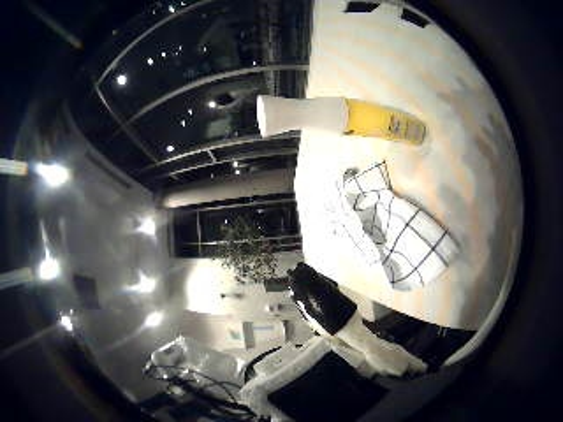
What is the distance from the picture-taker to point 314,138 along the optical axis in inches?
26.78

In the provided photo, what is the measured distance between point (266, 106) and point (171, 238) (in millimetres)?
4999

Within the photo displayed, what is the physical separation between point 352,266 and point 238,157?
2886 mm

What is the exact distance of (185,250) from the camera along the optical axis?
372.8 cm

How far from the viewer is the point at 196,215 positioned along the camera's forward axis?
4075 millimetres

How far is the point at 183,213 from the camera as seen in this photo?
12.890 feet

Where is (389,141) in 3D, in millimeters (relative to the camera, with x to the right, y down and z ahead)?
(227, -134, 200)

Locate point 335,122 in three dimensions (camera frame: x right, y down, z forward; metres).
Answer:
(0.068, -0.102, 0.134)

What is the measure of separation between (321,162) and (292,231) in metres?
3.691

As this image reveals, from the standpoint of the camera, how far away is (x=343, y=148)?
1.293ft

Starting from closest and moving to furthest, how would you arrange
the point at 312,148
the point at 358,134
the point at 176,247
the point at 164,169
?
the point at 358,134
the point at 312,148
the point at 164,169
the point at 176,247

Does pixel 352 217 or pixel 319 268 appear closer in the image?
pixel 352 217

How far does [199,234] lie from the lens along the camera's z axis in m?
3.822

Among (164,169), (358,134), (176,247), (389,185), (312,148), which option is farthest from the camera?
(176,247)

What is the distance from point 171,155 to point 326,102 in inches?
126.39

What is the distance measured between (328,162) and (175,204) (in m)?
3.895

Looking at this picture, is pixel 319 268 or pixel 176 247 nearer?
pixel 319 268

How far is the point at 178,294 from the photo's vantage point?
9.643 ft

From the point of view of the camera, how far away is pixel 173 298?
9.399 feet

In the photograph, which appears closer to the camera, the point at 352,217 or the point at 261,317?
the point at 352,217

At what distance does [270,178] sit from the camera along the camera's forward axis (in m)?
2.899

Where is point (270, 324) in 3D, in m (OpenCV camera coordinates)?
(-0.218, 3.356, 3.047)

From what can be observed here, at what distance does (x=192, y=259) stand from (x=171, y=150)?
3038 millimetres
